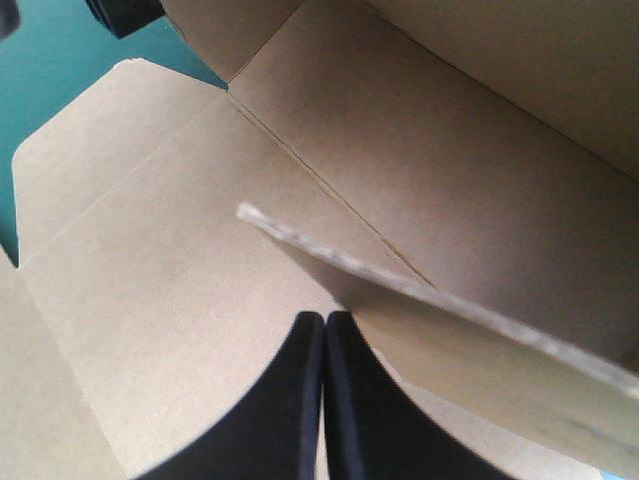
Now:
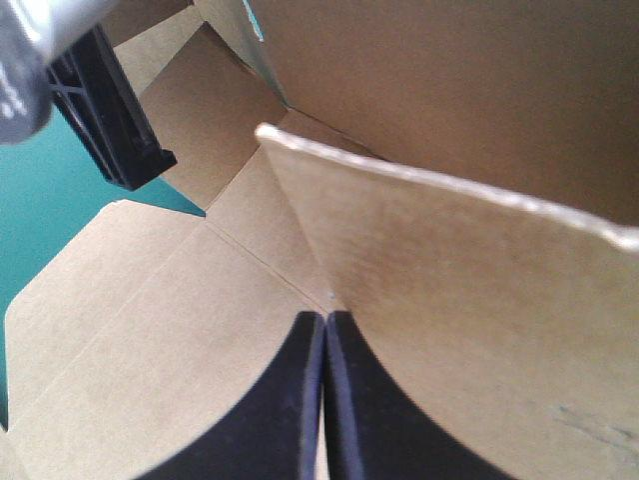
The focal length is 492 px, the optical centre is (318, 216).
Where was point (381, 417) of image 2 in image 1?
on the gripper
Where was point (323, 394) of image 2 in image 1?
on the gripper
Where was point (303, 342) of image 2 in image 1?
on the gripper
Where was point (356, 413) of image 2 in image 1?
on the gripper
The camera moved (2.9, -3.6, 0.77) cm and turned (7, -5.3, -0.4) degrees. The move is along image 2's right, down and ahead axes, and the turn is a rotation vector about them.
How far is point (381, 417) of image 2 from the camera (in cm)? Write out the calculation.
Same point in image 1: it moves with the camera, so can't triangulate
Depth ~ 7.5 cm
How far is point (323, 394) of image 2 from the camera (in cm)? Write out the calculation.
Same point in image 1: it moves with the camera, so can't triangulate
Depth ~ 9.8 cm
